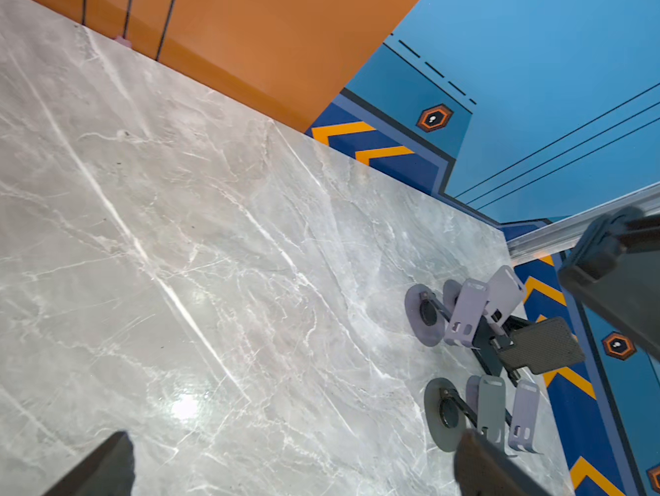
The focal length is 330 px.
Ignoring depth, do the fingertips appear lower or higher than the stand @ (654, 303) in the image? In the image, the fingertips appear lower than the stand @ (654, 303).
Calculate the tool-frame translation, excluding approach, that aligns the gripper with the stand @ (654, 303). Move the gripper 20.9 cm right and 2.0 cm down.
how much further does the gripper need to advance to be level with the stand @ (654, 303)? Still 10.0 cm.
